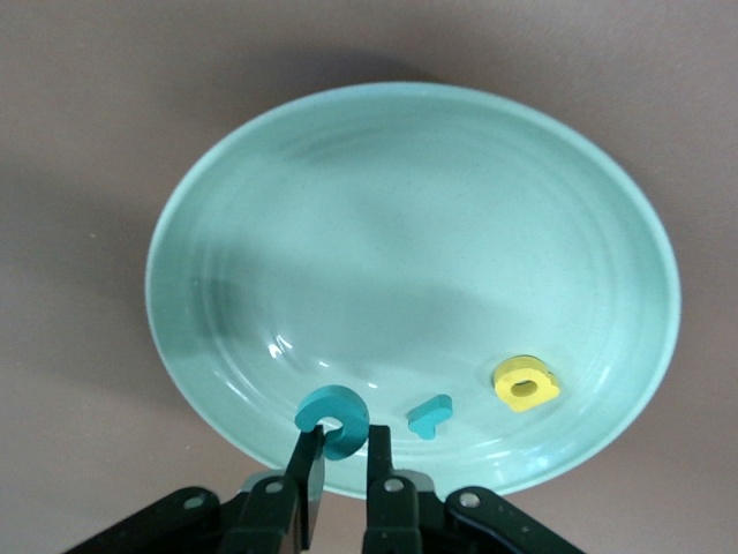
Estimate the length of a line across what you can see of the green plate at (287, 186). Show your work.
Real size ~ 18.5 cm
Edge pixels: (151, 241), (678, 331)
Apparent size = sqrt((678 - 151)**2 + (331 - 241)**2) = 535 px
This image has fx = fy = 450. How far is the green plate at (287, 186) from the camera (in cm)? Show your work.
Distance = focal length * real size / apparent size = 450 * 18.5 / 535 = 15.6 cm
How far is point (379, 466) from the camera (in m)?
0.13
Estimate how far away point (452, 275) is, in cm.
17.7
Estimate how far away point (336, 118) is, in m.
0.14
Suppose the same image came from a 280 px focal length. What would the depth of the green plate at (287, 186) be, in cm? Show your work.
Distance = focal length * real size / apparent size = 280 * 18.5 / 535 = 9.7 cm
